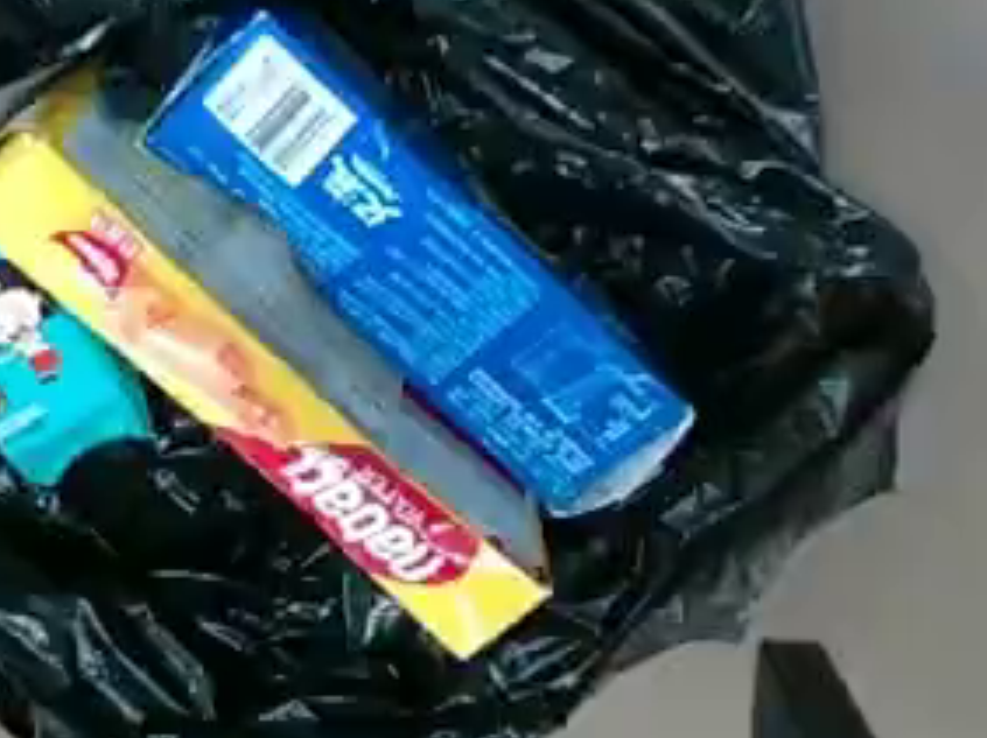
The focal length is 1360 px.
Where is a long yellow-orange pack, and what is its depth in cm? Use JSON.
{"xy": [26, 201], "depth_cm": 34.4}
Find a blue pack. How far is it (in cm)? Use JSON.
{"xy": [267, 117], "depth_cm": 36.5}
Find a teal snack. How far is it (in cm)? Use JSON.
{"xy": [26, 369], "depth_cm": 44.0}
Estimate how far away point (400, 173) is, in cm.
37.1
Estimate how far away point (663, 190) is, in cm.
38.0
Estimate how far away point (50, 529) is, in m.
0.482
